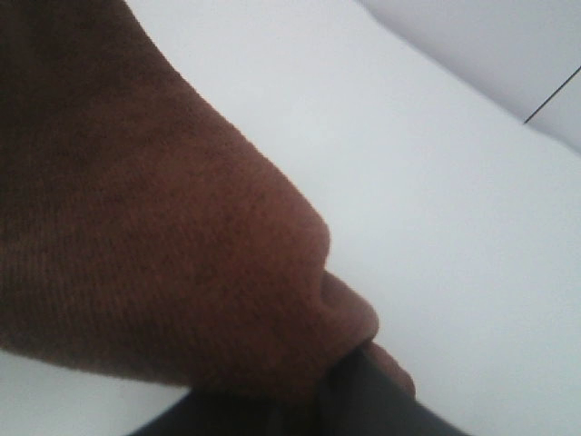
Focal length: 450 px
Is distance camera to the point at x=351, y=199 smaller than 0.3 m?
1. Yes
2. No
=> 2
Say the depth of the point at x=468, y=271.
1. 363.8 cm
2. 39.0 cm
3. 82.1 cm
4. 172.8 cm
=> 2
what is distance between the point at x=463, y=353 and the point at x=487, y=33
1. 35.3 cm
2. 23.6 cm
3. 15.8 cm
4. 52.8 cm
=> 1
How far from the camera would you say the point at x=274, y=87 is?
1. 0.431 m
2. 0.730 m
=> 1
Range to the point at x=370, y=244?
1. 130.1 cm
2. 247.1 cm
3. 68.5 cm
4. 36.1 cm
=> 4
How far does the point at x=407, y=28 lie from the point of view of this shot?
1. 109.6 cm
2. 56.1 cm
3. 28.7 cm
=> 2
